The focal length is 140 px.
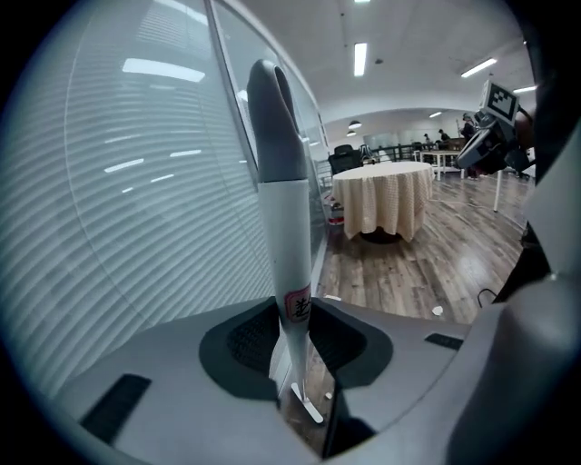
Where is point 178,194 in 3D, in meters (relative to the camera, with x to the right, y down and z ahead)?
(-0.263, -0.085, 0.260)

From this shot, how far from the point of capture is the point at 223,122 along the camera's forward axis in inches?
14.77

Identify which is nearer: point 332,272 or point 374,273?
point 374,273

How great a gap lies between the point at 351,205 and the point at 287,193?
48.01 inches

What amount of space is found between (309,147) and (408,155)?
177.96 inches

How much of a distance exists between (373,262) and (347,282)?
13.60 inches

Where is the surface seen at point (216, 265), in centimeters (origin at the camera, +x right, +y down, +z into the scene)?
(-20.8, 9.5, 34.6)

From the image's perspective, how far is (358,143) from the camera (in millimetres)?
5376

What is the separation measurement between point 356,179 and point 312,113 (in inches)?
77.37

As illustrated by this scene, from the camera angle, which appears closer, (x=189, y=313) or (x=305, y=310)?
(x=305, y=310)

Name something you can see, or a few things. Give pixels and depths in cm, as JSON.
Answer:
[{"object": "broom", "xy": [283, 228], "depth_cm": 6.8}]

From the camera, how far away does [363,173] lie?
1138 mm

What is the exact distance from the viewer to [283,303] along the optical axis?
0.085 meters

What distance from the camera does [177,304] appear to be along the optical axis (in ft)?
0.752

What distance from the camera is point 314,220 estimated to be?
132.2 centimetres

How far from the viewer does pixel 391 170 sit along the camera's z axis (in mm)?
964

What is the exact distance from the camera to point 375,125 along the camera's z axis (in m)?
4.005

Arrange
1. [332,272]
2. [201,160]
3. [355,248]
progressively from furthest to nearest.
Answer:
[355,248], [332,272], [201,160]
